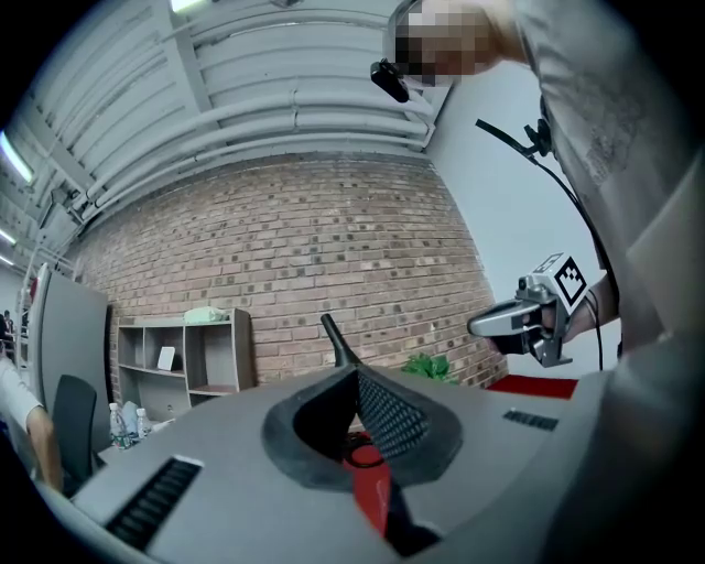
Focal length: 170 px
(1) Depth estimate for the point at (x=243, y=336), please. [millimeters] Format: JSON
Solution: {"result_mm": 617}
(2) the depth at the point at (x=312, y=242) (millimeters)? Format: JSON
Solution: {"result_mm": 857}
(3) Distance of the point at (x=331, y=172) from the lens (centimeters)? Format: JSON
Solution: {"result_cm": 105.9}
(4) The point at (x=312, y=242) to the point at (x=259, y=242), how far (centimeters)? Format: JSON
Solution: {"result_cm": 29.5}
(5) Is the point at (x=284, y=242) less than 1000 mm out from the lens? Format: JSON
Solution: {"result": true}
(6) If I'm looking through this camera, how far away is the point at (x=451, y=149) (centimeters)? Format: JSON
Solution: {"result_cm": 104.1}
